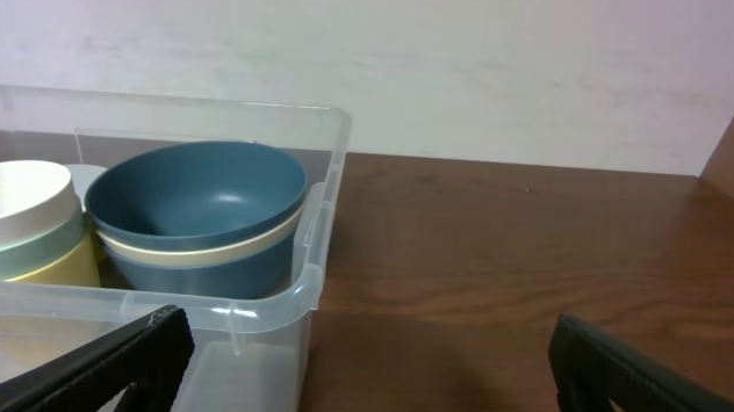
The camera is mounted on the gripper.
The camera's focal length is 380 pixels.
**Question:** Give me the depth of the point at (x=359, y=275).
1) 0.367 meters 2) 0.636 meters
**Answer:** 1

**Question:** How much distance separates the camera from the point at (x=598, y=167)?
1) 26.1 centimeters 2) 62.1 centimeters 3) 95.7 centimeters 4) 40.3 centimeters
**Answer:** 2

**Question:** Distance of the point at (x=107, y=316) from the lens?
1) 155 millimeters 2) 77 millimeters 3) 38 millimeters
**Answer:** 1

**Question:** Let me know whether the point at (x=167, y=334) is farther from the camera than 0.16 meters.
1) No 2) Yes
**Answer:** 1

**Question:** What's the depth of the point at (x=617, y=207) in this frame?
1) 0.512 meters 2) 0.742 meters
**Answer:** 1

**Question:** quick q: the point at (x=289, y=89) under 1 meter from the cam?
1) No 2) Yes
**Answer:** 2

